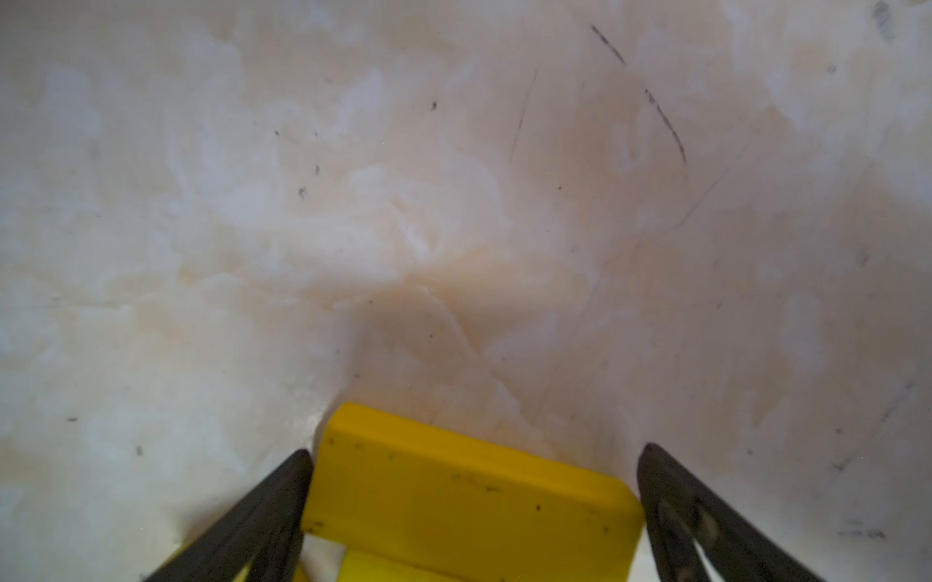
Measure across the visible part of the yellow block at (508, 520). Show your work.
Actual span ≈ 8.7 cm
Opposite edges: (316, 465), (632, 556)
Apparent span = √((632 - 316)² + (556 - 465)²) = 329 px
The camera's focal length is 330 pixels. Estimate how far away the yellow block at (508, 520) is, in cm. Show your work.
Depth = focal length × actual span / apparent span = 330 × 8.7 / 329 = 8.7 cm
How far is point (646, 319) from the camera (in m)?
0.10
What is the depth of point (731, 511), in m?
0.07
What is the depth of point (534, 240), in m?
0.10
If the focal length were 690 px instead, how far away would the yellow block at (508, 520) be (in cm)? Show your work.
Depth = focal length × actual span / apparent span = 690 × 8.7 / 329 = 18.2 cm
